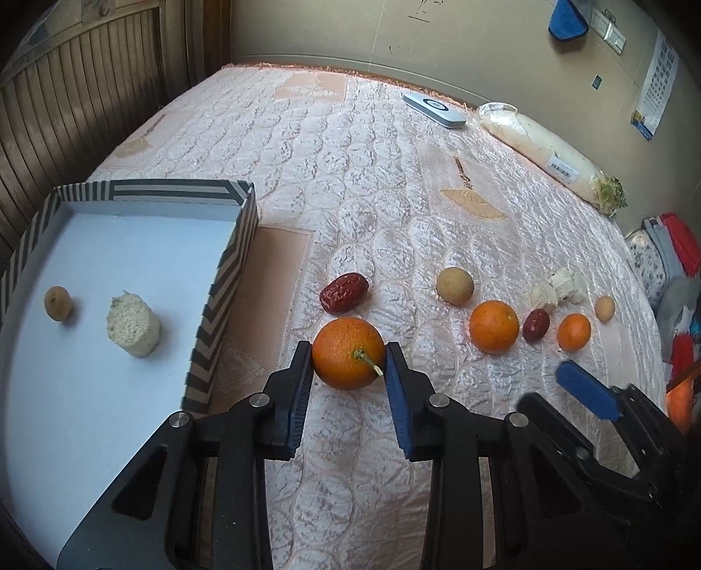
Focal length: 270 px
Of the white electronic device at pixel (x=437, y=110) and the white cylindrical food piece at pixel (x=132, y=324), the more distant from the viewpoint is the white electronic device.
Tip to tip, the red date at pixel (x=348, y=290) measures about 0.029 m.
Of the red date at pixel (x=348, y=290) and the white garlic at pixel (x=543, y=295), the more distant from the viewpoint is the white garlic.
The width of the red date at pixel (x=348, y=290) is 0.018 m.
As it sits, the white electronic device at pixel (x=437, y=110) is 0.018 m tall.
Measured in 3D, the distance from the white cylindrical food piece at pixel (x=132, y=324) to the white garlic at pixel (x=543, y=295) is 0.278 m.
